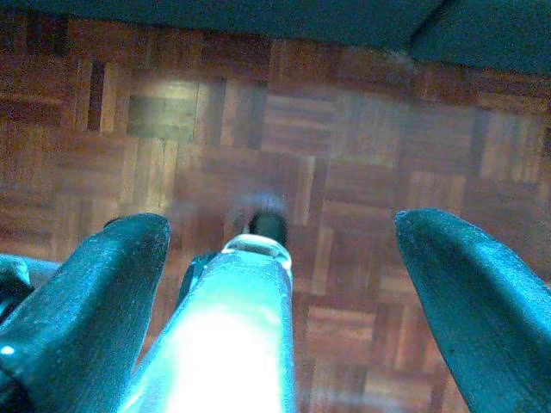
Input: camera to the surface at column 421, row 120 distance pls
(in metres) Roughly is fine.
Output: approx. 0.65 m
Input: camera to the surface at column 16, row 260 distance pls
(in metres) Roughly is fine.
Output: approx. 0.38 m
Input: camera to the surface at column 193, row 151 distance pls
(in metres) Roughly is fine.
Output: approx. 0.65 m
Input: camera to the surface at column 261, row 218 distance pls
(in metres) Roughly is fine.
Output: approx. 0.65 m
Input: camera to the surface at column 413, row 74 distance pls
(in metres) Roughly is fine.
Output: approx. 0.64 m
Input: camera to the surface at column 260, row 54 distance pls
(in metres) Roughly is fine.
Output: approx. 0.64 m
